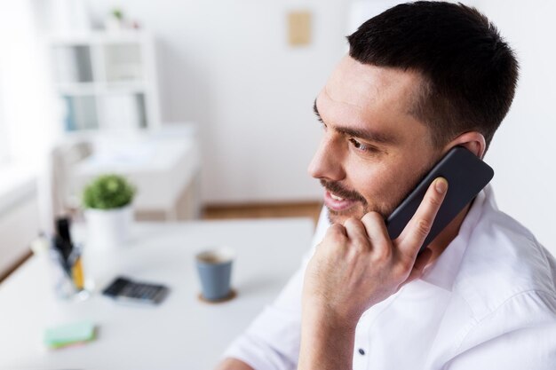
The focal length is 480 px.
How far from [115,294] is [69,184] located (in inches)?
53.7

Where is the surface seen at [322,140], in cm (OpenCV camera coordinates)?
(8, -8, 89)

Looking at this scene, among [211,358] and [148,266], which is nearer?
[211,358]

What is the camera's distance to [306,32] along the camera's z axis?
3.73 metres

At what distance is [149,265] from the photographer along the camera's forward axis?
1.44 metres

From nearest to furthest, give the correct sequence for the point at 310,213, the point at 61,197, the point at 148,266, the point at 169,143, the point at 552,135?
the point at 552,135
the point at 148,266
the point at 61,197
the point at 169,143
the point at 310,213

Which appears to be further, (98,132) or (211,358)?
(98,132)

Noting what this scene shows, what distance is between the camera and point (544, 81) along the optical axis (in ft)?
3.27

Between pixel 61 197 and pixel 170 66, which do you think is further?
pixel 170 66

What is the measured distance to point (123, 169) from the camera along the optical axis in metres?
2.46

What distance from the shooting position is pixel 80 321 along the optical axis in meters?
1.16

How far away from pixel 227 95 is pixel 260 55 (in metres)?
0.41

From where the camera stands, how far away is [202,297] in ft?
4.10

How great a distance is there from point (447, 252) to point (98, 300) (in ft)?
2.95

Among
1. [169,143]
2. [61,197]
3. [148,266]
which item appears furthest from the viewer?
[169,143]

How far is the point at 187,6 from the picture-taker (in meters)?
3.66

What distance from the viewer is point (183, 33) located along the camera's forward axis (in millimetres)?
3721

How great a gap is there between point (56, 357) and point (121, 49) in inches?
110

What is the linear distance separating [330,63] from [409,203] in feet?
10.4

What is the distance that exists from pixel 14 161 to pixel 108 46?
1124 mm

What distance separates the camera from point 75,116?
11.4 ft

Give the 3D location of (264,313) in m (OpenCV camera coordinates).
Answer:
(-0.03, 0.29, 1.08)

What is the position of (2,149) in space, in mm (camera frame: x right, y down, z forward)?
(-2011, -259, 3475)
